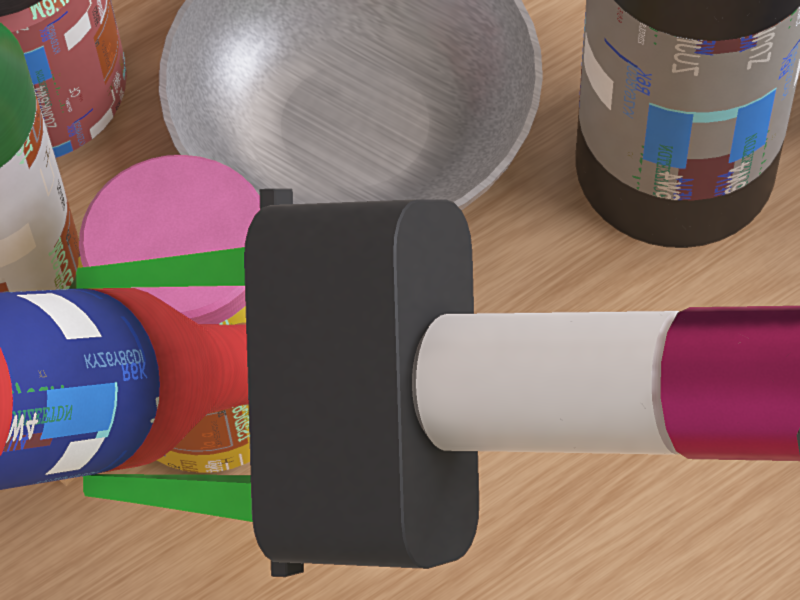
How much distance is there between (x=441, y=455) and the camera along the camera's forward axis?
698 mm

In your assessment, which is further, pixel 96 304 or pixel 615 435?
pixel 96 304

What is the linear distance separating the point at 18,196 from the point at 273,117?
166 millimetres

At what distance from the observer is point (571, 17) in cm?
106.7

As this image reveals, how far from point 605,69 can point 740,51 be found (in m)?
0.064

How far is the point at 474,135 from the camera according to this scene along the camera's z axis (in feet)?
3.367

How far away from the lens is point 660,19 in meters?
0.868

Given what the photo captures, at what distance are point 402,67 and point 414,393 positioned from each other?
393mm

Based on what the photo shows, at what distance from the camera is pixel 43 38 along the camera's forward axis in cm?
95.8

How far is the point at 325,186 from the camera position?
3.357 feet

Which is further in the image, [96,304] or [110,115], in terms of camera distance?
[110,115]

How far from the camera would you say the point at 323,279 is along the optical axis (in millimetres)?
686

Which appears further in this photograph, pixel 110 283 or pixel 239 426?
pixel 239 426

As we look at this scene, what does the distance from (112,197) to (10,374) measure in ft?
0.658

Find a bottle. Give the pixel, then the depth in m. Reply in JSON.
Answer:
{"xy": [106, 380], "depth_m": 0.720}

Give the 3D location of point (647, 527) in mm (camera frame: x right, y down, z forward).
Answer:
(100, 92, 947)

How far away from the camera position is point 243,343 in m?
0.821

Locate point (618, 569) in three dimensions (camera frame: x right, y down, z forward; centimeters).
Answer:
(8.7, 10.8, 93.9)
